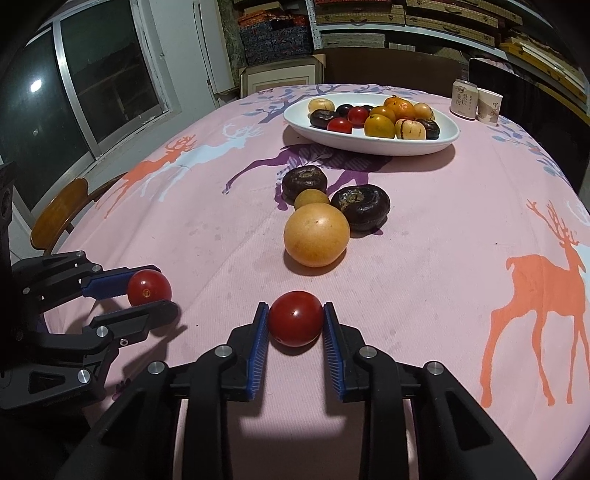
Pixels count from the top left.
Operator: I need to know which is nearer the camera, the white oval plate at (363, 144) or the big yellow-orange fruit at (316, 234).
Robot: the big yellow-orange fruit
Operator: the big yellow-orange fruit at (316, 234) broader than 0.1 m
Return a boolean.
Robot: false
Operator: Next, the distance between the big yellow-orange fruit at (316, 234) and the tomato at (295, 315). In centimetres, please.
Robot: 5.2 cm
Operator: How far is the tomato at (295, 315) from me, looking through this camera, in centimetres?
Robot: 10.7 cm
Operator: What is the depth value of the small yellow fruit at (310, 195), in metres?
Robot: 0.170 m
